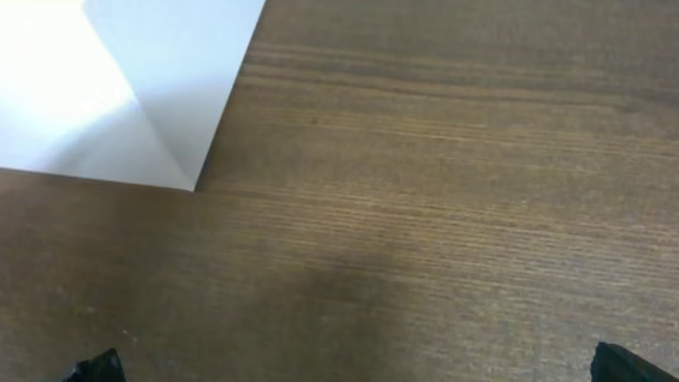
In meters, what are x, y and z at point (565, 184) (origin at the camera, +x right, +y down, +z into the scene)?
(0.105, -0.003, 0.212)

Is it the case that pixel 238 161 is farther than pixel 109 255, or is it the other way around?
pixel 238 161

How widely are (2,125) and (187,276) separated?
105mm

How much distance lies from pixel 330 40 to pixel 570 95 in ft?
0.45

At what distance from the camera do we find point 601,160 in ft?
0.71

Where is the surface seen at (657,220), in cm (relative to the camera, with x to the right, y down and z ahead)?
(14.1, 1.3, 20.0)

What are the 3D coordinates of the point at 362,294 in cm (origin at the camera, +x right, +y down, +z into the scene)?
(1.0, 4.4, 19.2)

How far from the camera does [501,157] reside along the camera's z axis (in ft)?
0.73

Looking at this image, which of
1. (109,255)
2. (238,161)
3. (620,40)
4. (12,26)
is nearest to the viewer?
(12,26)

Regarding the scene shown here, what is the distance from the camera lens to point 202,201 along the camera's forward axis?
0.729ft

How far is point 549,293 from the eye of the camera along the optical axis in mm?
186

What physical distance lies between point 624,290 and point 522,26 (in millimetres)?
162

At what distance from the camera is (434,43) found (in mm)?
267

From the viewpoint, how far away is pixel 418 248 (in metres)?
0.20

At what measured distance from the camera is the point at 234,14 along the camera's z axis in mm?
249

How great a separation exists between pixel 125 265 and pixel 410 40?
0.20m

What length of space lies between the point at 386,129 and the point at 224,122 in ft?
0.28

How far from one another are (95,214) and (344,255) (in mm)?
124

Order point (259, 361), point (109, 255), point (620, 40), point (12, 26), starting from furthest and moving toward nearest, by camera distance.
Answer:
point (620, 40) > point (109, 255) > point (259, 361) > point (12, 26)

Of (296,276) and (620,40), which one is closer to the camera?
(296,276)

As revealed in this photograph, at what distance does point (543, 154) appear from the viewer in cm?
22.2

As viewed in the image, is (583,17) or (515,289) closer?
(515,289)

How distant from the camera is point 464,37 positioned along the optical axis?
0.27 m
